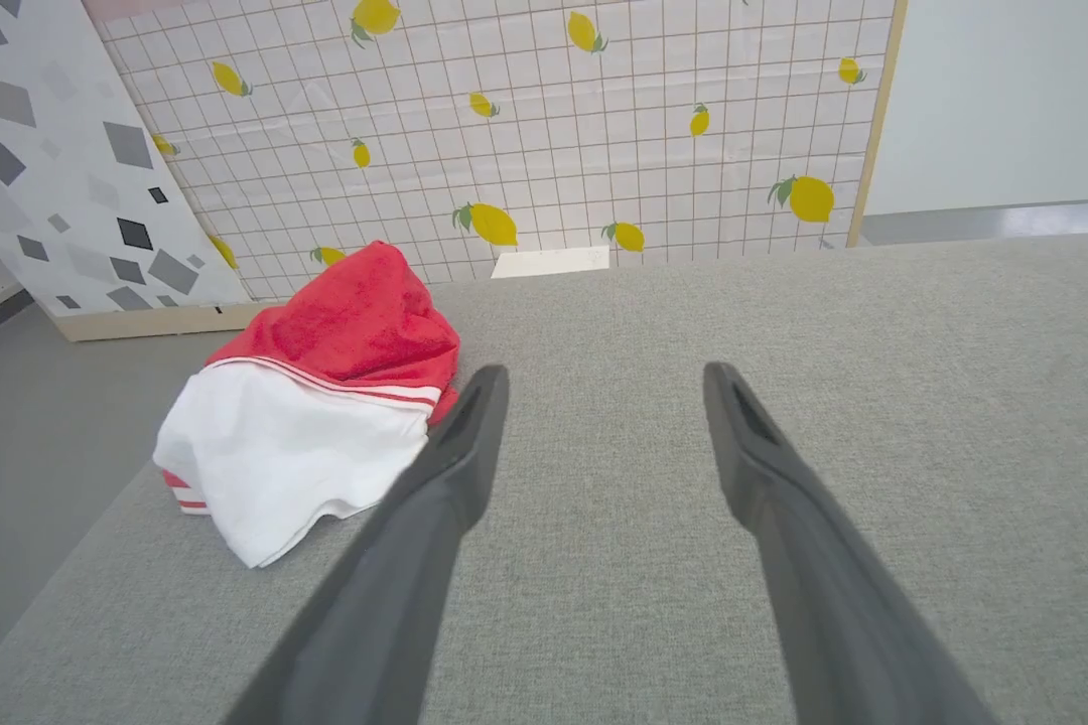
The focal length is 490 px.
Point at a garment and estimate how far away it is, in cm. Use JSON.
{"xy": [292, 429], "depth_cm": 25.6}
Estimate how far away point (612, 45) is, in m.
0.759
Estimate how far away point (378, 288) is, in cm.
29.8
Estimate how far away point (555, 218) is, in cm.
93.9
